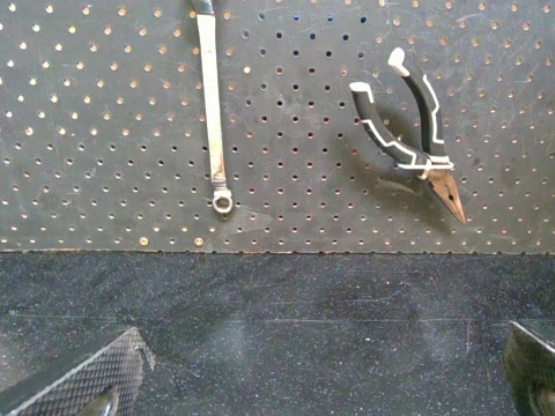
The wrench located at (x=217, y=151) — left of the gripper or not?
Yes.

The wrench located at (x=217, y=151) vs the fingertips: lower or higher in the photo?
Higher.

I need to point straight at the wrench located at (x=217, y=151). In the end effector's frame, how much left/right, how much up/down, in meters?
left: 0.097, down: 0.025

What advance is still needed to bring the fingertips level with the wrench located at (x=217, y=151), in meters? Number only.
0.231

